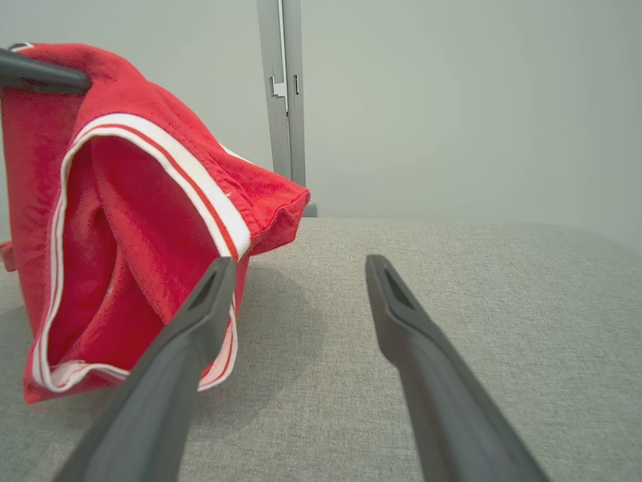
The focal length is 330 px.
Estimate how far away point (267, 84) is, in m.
0.62
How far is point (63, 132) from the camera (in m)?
0.16
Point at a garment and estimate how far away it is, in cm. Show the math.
Location: (141, 201)
Endpoints: (10, 223), (298, 222)
Span in the image = sqrt((298 - 10)^2 + (223 - 222)^2) = 288 px
Real span ≈ 14.3 cm
Depth = focal length * real span / span in the image = 330 * 14.3 / 288 = 16.4 cm
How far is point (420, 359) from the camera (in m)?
0.07
